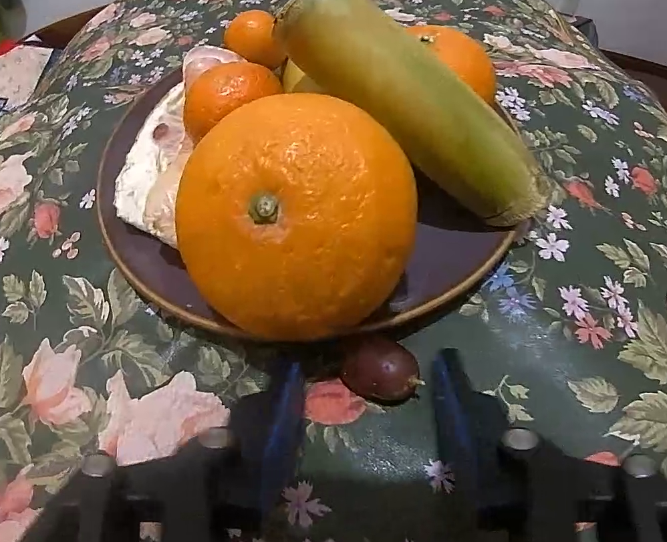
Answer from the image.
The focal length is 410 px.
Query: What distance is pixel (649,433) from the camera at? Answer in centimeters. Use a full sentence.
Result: From the lens, pixel (649,433) is about 10.3 cm away.
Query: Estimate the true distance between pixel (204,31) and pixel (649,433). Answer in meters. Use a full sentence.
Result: The distance of pixel (204,31) from pixel (649,433) is about 0.456 m.
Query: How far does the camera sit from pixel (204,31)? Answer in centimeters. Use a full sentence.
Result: From where the picture was taken, pixel (204,31) is about 34.9 cm away.
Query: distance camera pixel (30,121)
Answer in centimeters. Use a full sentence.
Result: The distance from the camera to pixel (30,121) is 20.3 cm.
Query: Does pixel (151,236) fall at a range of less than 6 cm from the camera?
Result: no
